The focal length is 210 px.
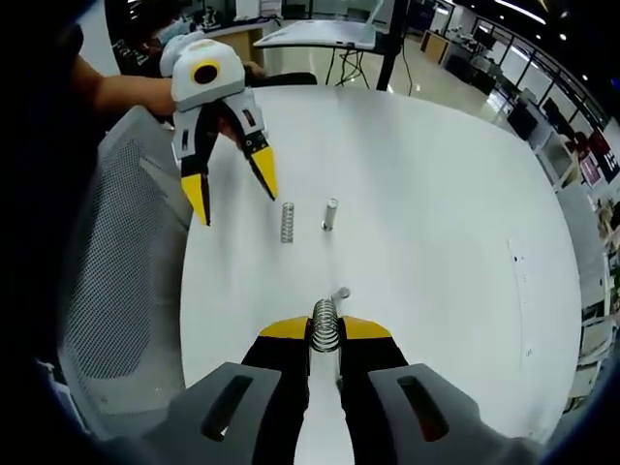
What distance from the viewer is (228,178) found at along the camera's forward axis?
0.989 feet

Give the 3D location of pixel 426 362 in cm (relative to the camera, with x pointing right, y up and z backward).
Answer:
(14.1, -17.4, -20.0)

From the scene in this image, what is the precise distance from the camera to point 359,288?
241 mm

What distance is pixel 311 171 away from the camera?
1.026 feet

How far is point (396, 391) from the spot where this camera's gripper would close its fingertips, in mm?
84

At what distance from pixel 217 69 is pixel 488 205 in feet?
1.615

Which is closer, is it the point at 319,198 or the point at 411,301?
the point at 411,301

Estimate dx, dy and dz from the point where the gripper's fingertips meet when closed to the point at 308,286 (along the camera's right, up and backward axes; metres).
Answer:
(-0.016, -0.006, -0.114)

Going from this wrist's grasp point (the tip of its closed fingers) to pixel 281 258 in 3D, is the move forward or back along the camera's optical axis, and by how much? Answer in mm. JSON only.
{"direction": "forward", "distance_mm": 127}

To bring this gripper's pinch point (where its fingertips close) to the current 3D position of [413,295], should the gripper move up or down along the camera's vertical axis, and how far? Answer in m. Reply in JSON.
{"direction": "down", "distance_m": 0.025}

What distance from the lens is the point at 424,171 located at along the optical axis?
13.11 inches

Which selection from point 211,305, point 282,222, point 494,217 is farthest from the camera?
point 494,217

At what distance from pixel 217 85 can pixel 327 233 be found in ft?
0.721

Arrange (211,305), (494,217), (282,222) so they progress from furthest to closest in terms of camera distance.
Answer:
(494,217) → (282,222) → (211,305)

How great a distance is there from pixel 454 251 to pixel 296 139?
0.327 meters

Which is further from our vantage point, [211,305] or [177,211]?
[177,211]

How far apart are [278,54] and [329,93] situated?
2.538 meters

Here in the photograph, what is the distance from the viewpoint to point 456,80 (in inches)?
105.43

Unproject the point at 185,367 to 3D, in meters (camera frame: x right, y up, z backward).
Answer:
(-0.173, -0.179, -0.179)

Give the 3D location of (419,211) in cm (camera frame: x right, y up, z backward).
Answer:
(15.9, 2.8, -29.4)

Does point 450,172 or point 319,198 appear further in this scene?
point 450,172

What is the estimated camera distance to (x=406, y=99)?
0.454m

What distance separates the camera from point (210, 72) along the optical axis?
12.7 centimetres

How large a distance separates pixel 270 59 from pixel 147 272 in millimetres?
2614

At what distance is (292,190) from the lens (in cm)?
29.6

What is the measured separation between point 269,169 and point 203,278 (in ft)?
0.549

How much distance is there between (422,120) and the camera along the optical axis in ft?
1.351
